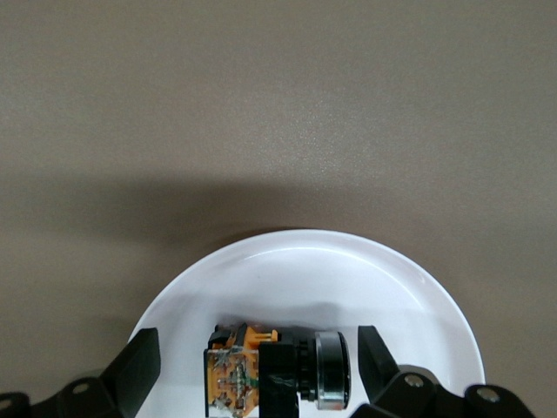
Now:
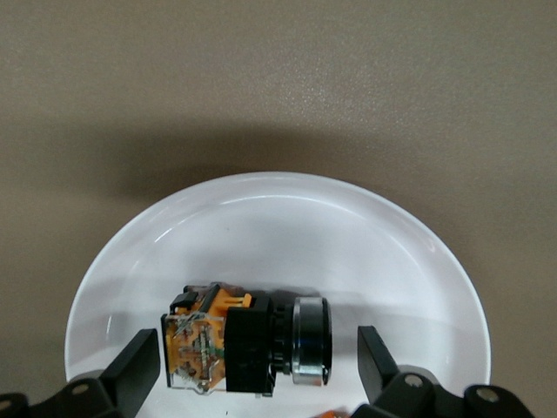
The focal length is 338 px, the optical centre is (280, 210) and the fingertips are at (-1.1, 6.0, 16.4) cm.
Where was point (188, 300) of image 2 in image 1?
[223, 336]
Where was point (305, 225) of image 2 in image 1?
[319, 270]
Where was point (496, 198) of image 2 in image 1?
[476, 245]
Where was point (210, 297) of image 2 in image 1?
[241, 333]
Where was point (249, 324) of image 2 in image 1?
[279, 356]
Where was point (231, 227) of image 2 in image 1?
[255, 276]
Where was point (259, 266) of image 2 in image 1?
[280, 305]
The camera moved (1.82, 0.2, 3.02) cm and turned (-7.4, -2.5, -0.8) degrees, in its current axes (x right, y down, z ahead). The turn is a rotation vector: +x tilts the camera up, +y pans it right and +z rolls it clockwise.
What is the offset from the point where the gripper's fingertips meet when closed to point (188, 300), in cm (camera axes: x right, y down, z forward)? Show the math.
Same point in image 1: (223, 336)
Lens distortion: small
Without the rotation = (223, 336) rotated by (7.4, 2.5, 0.8) degrees = (239, 287)
Parallax in x = 239 - 188 = 51 px
Pixels from centre = 239 - 280 = -41 px
Depth = (focal length × move right - pixels from centre × move ahead) / parallax = (338 × 1.82 - (-41) × 3.02) / 51 = (615.16 - (-123.82)) / 51 = 738.98 / 51 = 14.5 cm
Right of the camera = (x - centre x) × depth / focal length = (188 - 280) × 14.5 / 338 = -3.9 cm
Down from the camera = (y - centre y) × depth / focal length = (300 - 210) × 14.5 / 338 = 3.9 cm
From the fingertips = (right, down, depth) - fingertips = (-3.9, 3.9, 14.5) - (-1.1, 6.0, 16.4) = (-2.8, -2.1, -1.9) cm
Would closing now pinch that exact spot? no
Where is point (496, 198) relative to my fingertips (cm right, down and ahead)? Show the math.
Same point in image 1: (476, 245)
Lens distortion: small
Without the rotation = (476, 245) rotated by (7.4, 2.5, 0.8) degrees = (495, 204)
Parallax in y = 204 - 198 = 6 px, too small to triangulate
Estimated depth ≈ 14.6 cm
Right of the camera = (x - centre x) × depth / focal length = (496 - 280) × 14.6 / 338 = 9.3 cm
Down from the camera = (y - centre y) × depth / focal length = (198 - 210) × 14.6 / 338 = -0.5 cm
From the fingertips = (right, down, depth) - fingertips = (9.3, -0.5, 14.6) - (-1.1, 6.0, 16.4) = (10.4, -6.5, -1.8) cm
Would closing now pinch that exact spot? no
